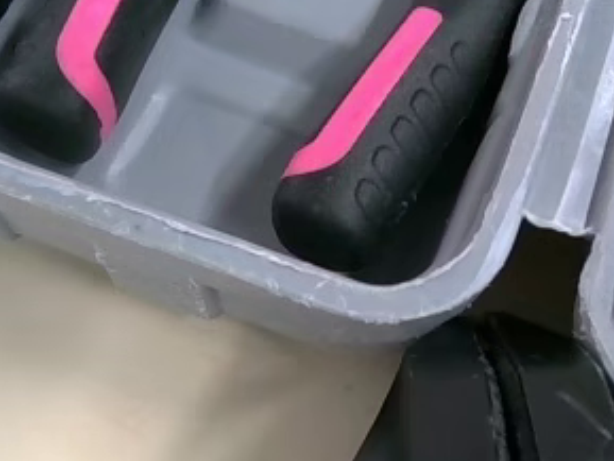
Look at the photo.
Query: Find the distance between the spot at x=66, y=385 and the camera. Answer in inches. Leave out the unit.
Result: 4.0
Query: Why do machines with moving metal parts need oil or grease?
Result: Lubrication reduces friction and wear between the moving parts.
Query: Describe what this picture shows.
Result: Black and pink tool handles rest in a worn gray plastic case on a beige surface, with a black object at the lower right.
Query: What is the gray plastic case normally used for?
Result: Storing and carrying tools.
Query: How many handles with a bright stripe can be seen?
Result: Two handles with a bright stripe can be seen.
